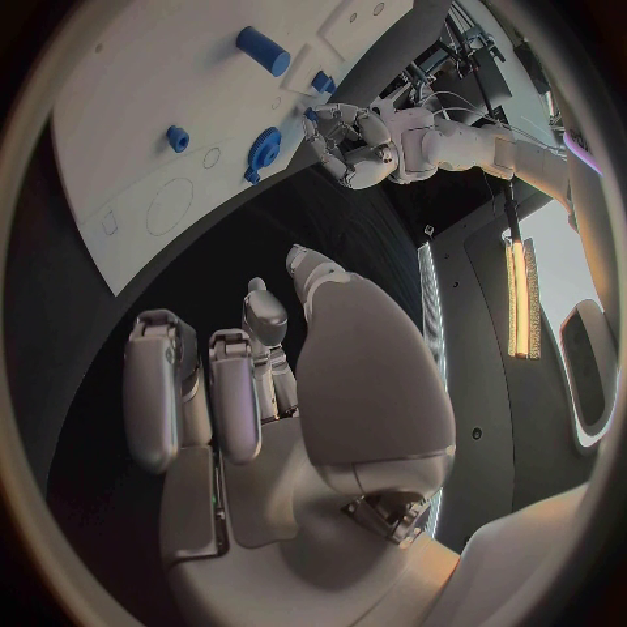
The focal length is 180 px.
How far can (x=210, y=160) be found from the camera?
16.1cm

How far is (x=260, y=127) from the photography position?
0.19m

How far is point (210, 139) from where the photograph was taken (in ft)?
0.45

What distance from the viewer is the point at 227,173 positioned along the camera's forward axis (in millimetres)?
207

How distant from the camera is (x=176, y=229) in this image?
0.600 feet

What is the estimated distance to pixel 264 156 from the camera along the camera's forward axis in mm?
229

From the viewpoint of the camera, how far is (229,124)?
0.14m

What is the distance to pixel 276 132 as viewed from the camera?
8.56 inches
